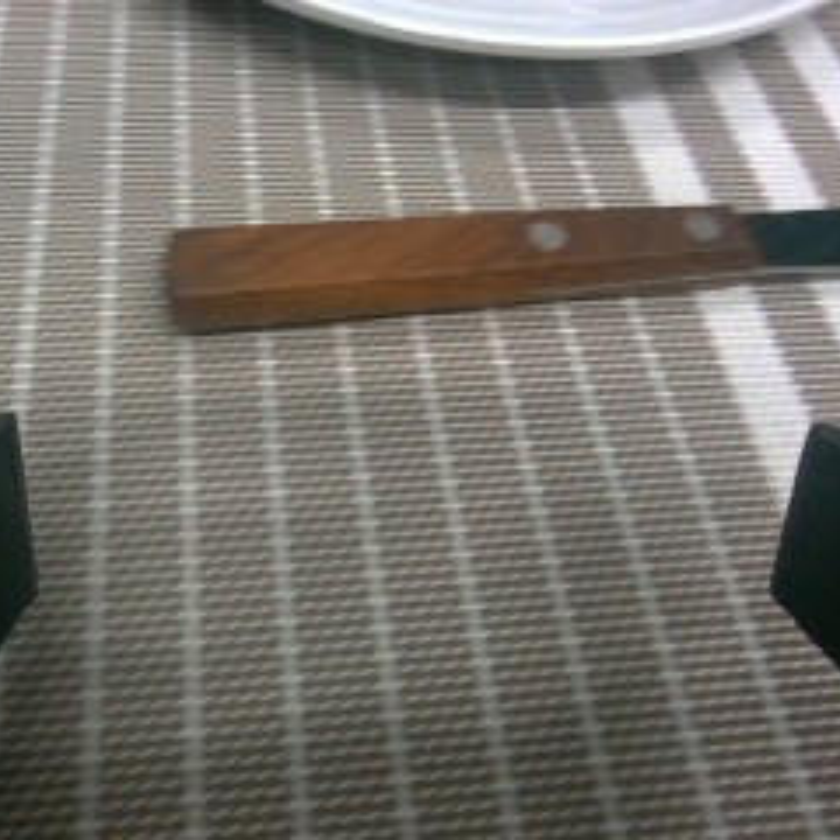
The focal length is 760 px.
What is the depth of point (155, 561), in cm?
10.7
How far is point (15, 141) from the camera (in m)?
0.145
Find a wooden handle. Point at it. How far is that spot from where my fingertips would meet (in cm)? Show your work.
Where the fingertips would meet: at (397, 471), depth ~ 11.4 cm
Wooden handle: at (456, 264), depth ~ 12.7 cm
Ahead = object depth - fingertip depth = 12.7 - 11.4 = 1.3 cm
Right of the fingertips ~ 1.1 cm
Down from the fingertips ~ -3.4 cm
Straight-line distance = sqrt(ahead**2 + right**2 + down**2) = sqrt(1.3**2 + 1.1**2 + (-3.4)**2) = 3.8 cm
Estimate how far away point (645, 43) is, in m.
0.141
